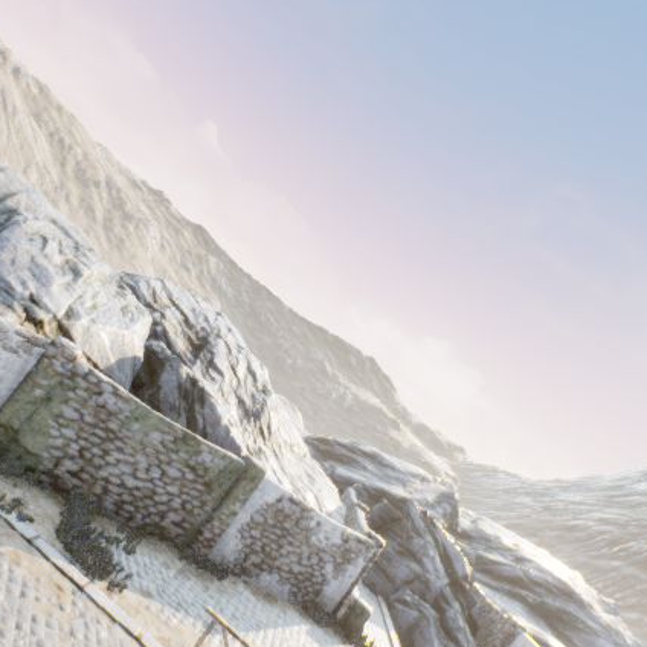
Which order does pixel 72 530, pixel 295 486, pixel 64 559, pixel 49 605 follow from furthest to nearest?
pixel 295 486 > pixel 72 530 > pixel 64 559 > pixel 49 605

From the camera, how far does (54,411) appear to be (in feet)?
36.9

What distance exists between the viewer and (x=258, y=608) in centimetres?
1368

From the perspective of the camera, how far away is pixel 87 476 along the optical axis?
11.9 m

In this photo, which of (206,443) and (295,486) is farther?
(295,486)

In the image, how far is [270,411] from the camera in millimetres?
24143

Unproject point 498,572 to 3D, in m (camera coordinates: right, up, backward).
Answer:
(11.08, -16.18, -32.36)

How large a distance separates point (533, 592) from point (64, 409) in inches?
1279

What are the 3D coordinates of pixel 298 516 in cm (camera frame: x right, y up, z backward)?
(-86, -612, -1523)

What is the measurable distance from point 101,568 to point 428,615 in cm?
1810

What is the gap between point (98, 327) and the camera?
13.7 meters

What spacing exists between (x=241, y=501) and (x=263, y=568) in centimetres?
268

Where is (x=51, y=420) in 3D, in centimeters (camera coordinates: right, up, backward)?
(-667, -238, -1124)

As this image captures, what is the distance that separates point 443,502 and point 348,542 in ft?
62.5

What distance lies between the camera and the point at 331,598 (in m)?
16.5

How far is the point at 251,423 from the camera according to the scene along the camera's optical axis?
21522 millimetres

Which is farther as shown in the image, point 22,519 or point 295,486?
point 295,486

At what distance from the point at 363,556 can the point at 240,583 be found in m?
4.61

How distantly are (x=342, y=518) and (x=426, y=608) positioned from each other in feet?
18.2

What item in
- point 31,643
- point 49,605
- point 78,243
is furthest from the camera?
point 78,243

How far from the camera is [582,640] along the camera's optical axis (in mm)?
30858

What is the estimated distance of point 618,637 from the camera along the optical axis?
32898 millimetres
